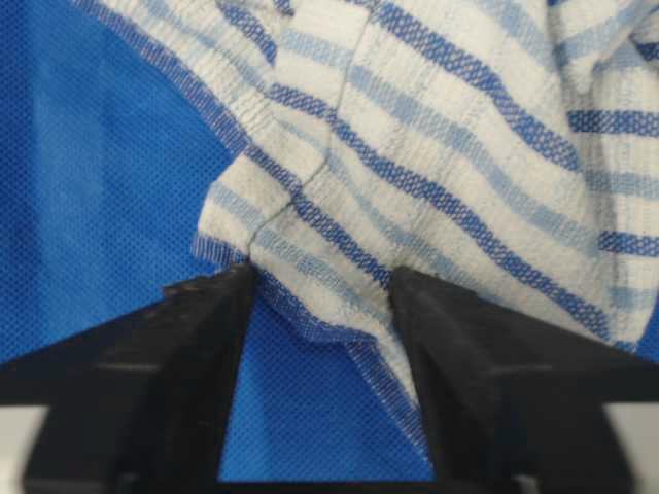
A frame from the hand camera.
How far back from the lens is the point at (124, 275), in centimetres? 15.7 cm
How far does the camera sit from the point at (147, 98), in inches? 6.1 in
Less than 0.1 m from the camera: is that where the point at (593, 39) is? Nope
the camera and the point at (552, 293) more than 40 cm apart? Nope
